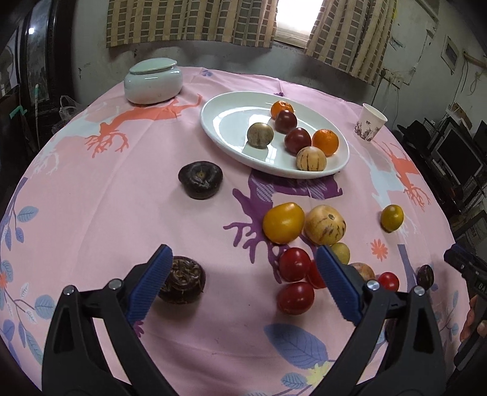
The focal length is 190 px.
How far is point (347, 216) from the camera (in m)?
0.222
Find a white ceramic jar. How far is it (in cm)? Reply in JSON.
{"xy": [154, 80], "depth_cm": 29.2}
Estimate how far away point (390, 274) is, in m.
0.148
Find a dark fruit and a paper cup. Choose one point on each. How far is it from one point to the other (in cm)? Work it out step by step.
Dark fruit: pixel (200, 178), depth ≈ 19.9 cm
Paper cup: pixel (373, 120), depth ≈ 32.5 cm
Difference across the image ≈ 37.0 cm
Depth difference = 32.5 - 19.9 = 12.6 cm
Total distance = √(difference across the image² + depth difference²) = √(37.0² + 12.6²) = 39.1 cm
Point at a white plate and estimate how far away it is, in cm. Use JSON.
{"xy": [227, 116], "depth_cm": 31.3}
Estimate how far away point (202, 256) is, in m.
0.163
